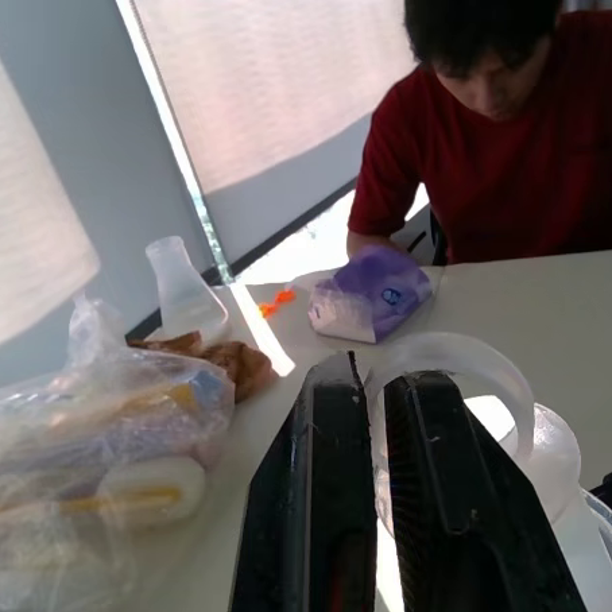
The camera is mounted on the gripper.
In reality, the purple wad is 8.9 centimeters wide.
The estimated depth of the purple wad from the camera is 59.6 centimeters.
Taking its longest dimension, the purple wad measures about 14.0 centimeters.
